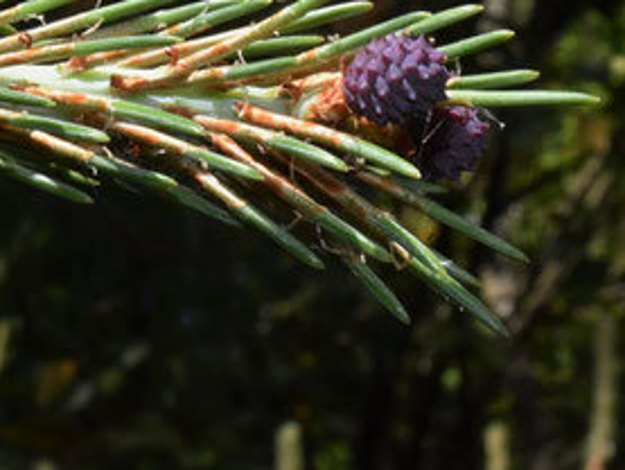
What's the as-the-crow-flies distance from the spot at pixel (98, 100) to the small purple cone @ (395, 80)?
1.4in

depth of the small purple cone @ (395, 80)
9.9in

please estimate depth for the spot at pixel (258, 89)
10.8in

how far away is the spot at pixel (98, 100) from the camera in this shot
10.3in

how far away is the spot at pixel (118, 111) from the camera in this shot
10.2in

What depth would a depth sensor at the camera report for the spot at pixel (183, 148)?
10.2in

